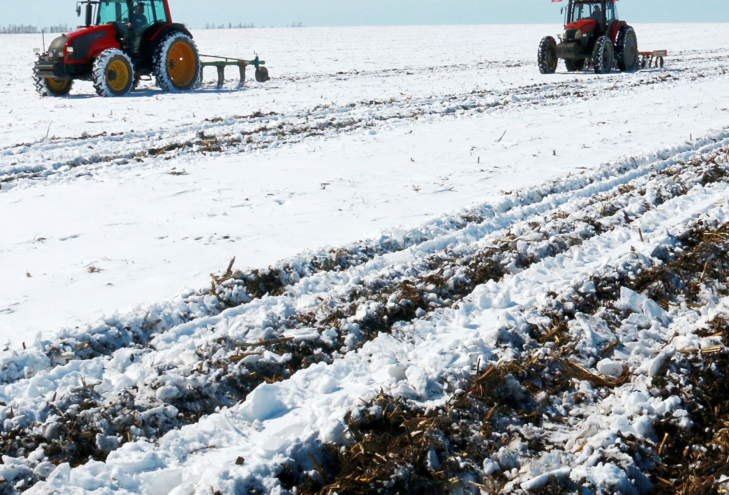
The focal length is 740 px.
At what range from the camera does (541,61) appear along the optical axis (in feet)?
72.0

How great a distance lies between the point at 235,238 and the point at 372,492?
3.30 m

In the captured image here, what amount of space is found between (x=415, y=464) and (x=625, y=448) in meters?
0.82

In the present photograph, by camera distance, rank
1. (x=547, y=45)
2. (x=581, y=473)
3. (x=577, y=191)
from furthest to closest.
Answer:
(x=547, y=45) → (x=577, y=191) → (x=581, y=473)

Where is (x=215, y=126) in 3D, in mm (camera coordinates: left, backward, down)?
(2260, -11488, -1857)

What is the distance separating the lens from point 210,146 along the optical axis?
9.57 metres

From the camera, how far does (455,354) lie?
3.56 m

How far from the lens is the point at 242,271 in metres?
4.83

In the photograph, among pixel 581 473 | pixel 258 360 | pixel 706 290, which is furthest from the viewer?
pixel 706 290

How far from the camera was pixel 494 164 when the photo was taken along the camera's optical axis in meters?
8.25

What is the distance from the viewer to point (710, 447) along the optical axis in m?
2.86

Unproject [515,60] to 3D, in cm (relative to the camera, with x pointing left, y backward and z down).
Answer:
(-592, -2861, -728)

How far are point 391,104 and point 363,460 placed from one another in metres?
11.6

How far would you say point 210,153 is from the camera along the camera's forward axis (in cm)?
923

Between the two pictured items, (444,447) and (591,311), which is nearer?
(444,447)

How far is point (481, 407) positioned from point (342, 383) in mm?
652

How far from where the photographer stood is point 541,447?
2896mm

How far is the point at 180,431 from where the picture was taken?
119 inches

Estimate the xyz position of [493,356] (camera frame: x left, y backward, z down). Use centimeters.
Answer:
(-62, -354, 52)

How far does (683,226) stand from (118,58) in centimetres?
1327

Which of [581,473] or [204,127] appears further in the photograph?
[204,127]

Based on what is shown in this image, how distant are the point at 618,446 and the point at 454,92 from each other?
14.1 metres

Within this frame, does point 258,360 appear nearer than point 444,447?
No
